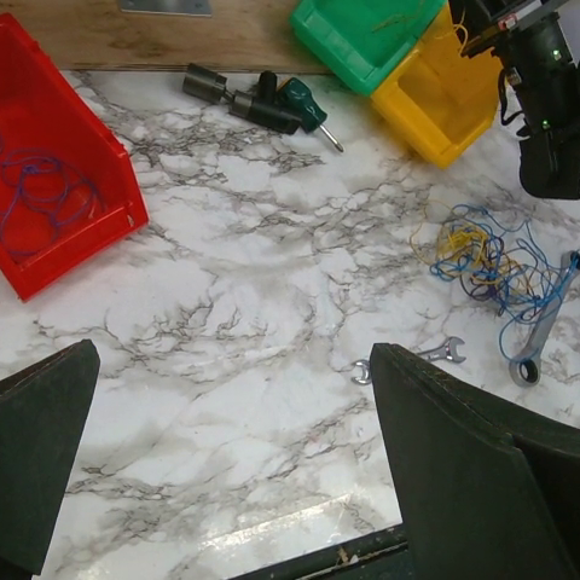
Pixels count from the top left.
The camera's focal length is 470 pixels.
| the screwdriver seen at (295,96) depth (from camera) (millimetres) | 500 |
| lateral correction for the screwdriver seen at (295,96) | right |
